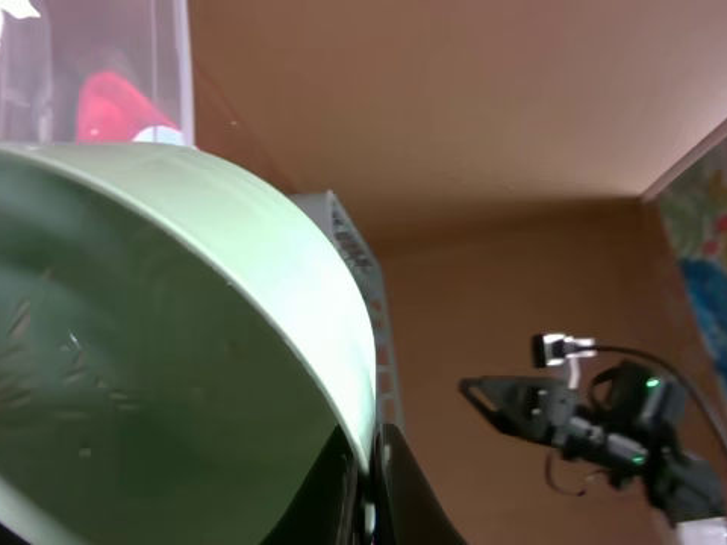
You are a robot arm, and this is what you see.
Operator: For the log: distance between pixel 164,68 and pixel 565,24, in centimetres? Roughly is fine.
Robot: Around 50 cm.
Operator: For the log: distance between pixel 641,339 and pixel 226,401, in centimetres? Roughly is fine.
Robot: Around 115 cm.
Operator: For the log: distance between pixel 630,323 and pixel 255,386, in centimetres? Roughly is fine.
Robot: Around 114 cm.
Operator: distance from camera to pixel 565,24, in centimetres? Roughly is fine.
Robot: Pixel 565,24 sits about 56 cm away.
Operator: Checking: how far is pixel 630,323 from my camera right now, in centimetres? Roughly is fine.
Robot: That's 109 cm.
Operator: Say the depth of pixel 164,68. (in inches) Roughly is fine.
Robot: Estimated at 9 in.
